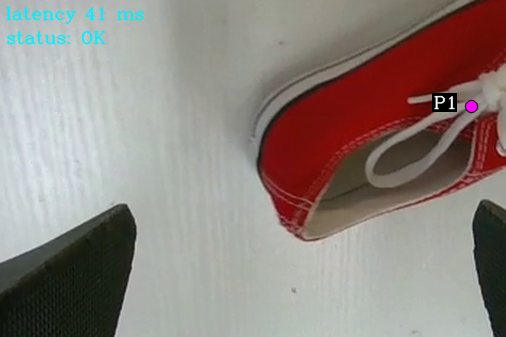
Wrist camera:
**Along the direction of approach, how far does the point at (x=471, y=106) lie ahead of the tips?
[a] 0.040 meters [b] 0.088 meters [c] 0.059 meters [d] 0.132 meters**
[b] 0.088 meters

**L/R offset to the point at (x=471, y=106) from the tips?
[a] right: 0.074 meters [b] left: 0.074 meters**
[a] right: 0.074 meters

